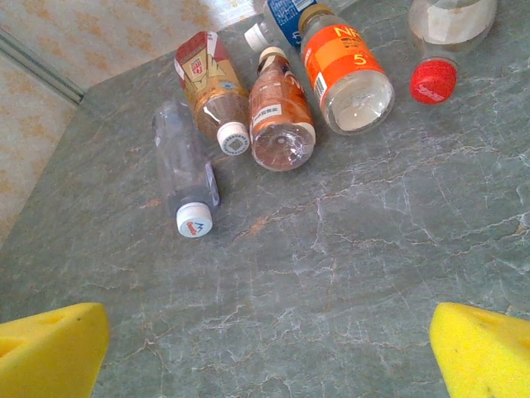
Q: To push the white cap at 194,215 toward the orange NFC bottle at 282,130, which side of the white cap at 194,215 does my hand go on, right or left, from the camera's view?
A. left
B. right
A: A.
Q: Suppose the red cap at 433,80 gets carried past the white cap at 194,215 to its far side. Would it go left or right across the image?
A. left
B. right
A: A.
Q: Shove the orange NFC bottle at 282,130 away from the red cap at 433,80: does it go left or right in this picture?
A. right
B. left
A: B.
